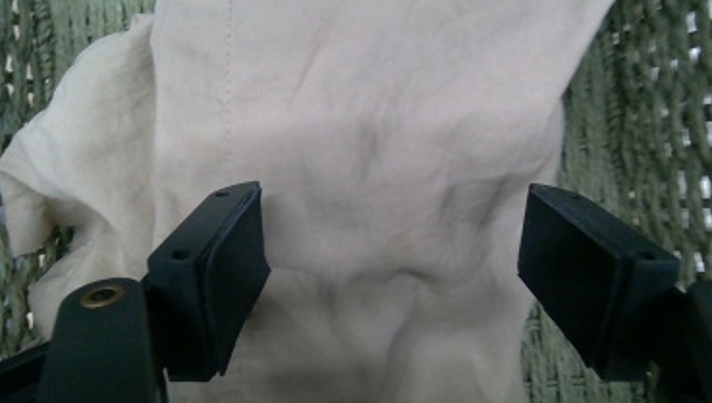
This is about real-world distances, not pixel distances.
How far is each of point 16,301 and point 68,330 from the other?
0.137 meters

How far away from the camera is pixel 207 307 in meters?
0.074

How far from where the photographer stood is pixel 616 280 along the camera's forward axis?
0.236 ft

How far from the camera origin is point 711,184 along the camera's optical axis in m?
0.124

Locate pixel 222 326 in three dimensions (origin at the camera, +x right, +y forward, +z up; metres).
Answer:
(-0.025, 0.079, -0.024)

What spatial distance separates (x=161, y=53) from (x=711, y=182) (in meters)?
0.172

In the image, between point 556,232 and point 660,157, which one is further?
point 660,157

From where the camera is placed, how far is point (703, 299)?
0.213 feet

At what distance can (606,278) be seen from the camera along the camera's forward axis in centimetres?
7.4

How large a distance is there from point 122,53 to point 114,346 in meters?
0.104

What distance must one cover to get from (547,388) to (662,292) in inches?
4.87

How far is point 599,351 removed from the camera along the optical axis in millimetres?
76

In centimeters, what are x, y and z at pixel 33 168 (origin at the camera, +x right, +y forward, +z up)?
(-11.0, 14.5, 1.1)

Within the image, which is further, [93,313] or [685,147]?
[685,147]

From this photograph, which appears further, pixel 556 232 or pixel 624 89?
pixel 624 89

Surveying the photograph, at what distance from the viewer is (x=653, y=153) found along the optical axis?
0.149 meters

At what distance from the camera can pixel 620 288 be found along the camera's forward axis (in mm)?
72
